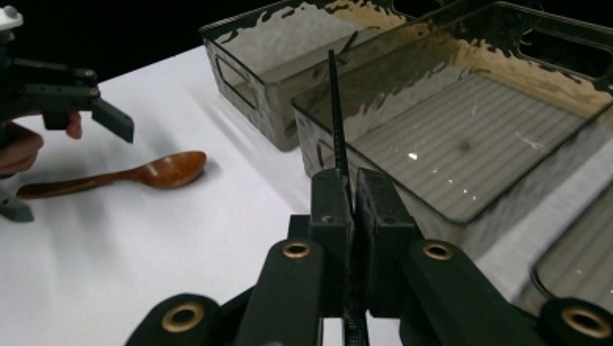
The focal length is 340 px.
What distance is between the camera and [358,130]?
1.061 feet

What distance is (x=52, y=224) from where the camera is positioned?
0.988 ft

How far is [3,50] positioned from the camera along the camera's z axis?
26.1cm

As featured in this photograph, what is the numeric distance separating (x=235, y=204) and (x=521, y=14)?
33.2cm

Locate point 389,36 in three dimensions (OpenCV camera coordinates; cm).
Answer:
(7.9, -13.0, 32.0)

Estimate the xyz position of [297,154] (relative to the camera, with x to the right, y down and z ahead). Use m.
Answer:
(-0.009, -0.018, 0.325)

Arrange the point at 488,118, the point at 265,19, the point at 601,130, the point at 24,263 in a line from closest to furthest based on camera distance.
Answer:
the point at 601,130 → the point at 24,263 → the point at 488,118 → the point at 265,19

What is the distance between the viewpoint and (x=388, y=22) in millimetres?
476

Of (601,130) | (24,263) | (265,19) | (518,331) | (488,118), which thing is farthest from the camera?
(265,19)

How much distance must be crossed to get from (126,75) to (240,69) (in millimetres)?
270

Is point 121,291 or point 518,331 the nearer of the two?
point 518,331

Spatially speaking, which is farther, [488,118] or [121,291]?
[488,118]

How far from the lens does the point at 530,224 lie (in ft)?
0.79

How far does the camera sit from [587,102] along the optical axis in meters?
0.31

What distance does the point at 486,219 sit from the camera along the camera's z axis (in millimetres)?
179

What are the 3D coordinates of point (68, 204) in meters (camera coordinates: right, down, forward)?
(-0.220, 0.029, 0.317)

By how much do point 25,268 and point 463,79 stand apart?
17.80 inches

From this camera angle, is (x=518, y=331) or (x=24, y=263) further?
(x=24, y=263)

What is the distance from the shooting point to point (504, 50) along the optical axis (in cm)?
35.7

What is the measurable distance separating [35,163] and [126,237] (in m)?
0.17

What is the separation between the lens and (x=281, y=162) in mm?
321

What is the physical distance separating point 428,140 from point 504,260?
0.424 ft

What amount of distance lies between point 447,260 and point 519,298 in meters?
0.19
